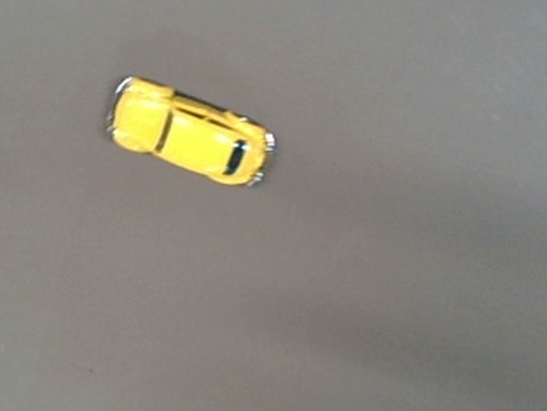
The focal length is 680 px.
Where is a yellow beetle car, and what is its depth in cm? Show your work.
Location: (154, 119)
Opposite edges: (112, 105), (268, 161)
Apparent span = sqrt((268 - 112)**2 + (161 - 105)**2) = 166 px
Real span ~ 11.2 cm
Depth = focal length * real span / apparent span = 680 * 11.2 / 166 = 45.9 cm
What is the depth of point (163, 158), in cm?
48.1
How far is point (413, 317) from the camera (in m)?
0.506
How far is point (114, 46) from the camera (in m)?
0.456
